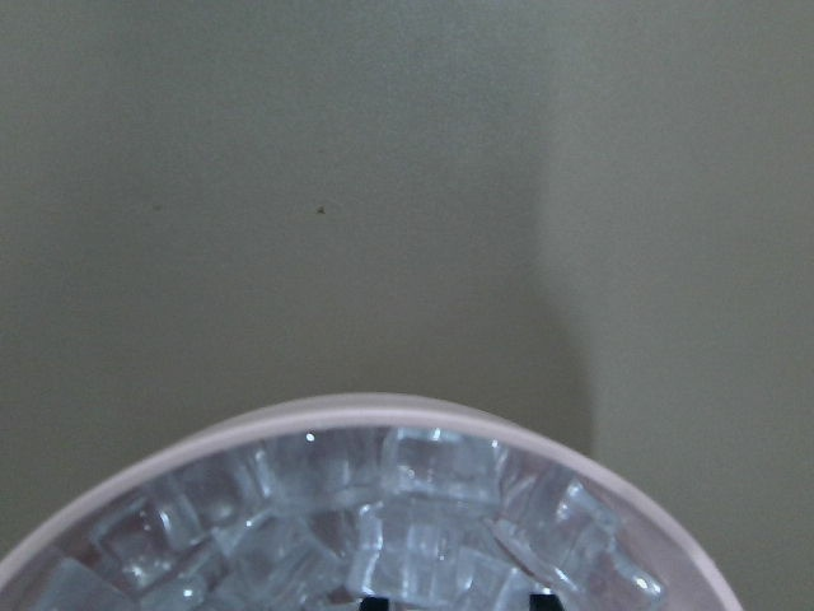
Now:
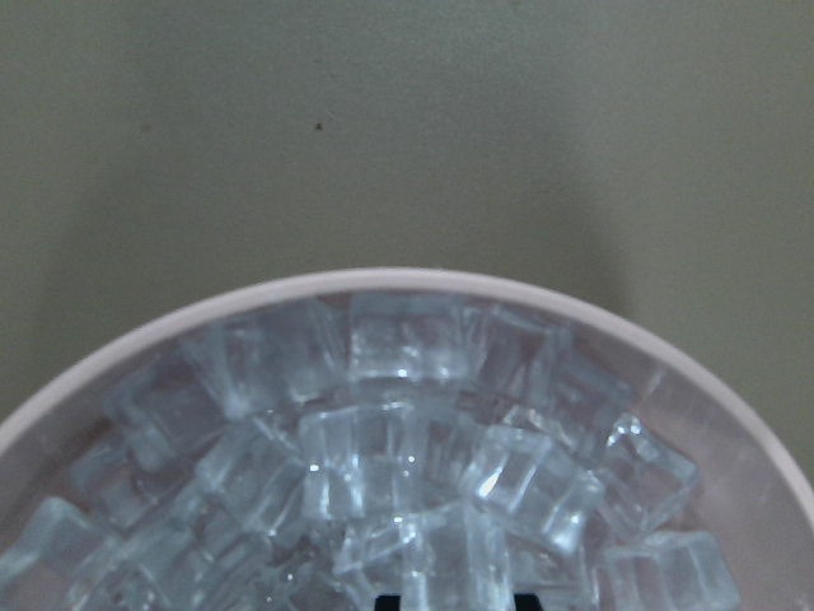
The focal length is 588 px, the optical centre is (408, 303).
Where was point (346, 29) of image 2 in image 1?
[349, 123]
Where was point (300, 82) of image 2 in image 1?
[305, 169]
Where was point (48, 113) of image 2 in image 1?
[65, 193]
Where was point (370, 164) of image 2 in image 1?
[368, 246]
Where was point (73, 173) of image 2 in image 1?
[86, 249]
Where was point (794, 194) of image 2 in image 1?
[754, 278]
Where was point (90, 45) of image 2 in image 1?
[107, 130]
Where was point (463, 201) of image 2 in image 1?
[453, 281]
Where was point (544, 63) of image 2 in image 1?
[531, 157]
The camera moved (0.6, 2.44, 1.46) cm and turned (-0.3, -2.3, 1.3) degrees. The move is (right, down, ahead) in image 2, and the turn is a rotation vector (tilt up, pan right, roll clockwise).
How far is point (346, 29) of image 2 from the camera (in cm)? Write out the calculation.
In image 1: (349, 123)
Lens distortion: small
With the camera's turn undone = (349, 123) rotated by (0.3, 2.3, -1.3) degrees = (369, 121)
Shift in y = 121 − 29 = 92 px
Pixels from centre = 121 − 303 = -182 px
Depth = (focal length × move down − pixels from centre × move ahead) ÷ shift = (588 × 2.44 − (-182) × 1.46) ÷ 92 = (1434.72 − (-265.72)) ÷ 92 = 1700.44 ÷ 92 = 18.5 cm
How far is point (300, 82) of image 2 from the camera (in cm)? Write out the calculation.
In image 1: (305, 169)
Lens distortion: small
With the camera's turn undone = (305, 169) rotated by (0.3, 2.3, -1.3) degrees = (326, 169)
Shift in y = 169 − 82 = 87 px
Pixels from centre = 169 − 303 = -134 px
Depth = (focal length × move down − pixels from centre × move ahead) ÷ shift = (588 × 2.44 − (-134) × 1.46) ÷ 87 = (1434.72 − (-195.64)) ÷ 87 = 1630.36 ÷ 87 = 18.7 cm
